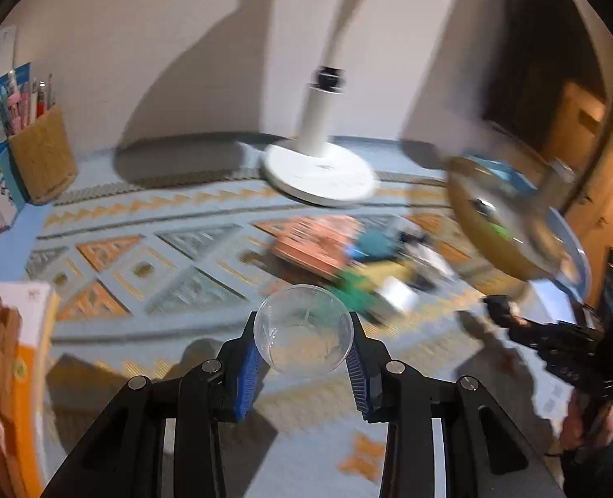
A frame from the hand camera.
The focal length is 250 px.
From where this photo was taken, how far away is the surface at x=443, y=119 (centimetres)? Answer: 43.6 centimetres
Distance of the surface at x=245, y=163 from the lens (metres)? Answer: 0.329 metres
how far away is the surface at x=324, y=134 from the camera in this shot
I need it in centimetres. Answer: 32.5 centimetres
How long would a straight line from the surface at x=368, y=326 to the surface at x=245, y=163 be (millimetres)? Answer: 260 millimetres
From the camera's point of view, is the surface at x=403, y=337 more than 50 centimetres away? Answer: no
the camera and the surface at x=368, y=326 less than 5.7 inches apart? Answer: no
